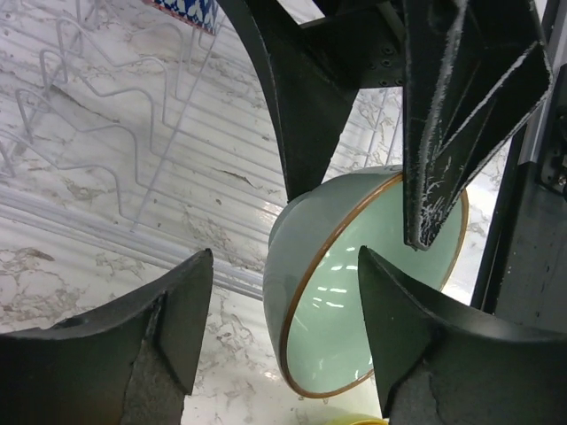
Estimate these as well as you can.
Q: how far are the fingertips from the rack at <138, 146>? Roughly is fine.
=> 24 cm
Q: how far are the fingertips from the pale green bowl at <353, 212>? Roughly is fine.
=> 4 cm
